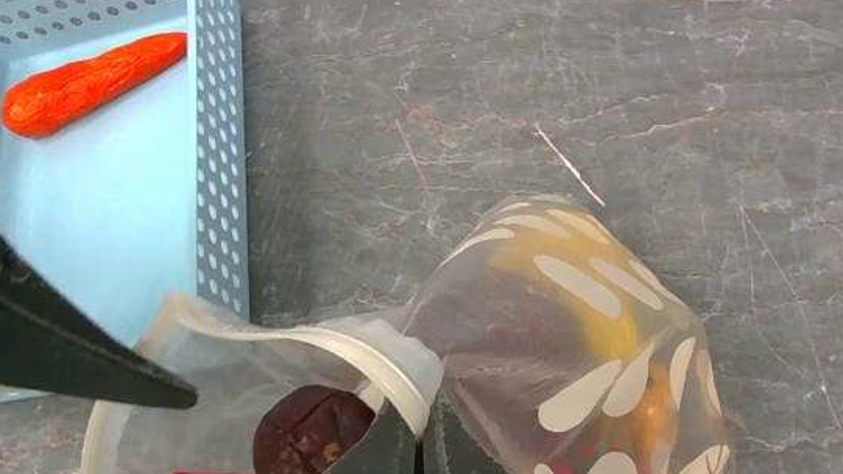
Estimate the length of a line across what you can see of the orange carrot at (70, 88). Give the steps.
True size ≈ 13.2 cm
Edges: (4, 125), (172, 32)
Size in pixels = √((172 - 4)² + (125 - 32)²) = 192 px
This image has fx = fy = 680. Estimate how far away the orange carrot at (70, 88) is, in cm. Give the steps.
Distance from the camera = focal length × true size / size in pixels = 680 × 13.2 / 192 = 46.8 cm
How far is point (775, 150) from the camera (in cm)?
37.8
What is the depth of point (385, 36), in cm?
45.2
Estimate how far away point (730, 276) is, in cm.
36.3
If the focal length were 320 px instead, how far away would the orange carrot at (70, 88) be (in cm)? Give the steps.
Distance from the camera = focal length × true size / size in pixels = 320 × 13.2 / 192 = 22.0 cm
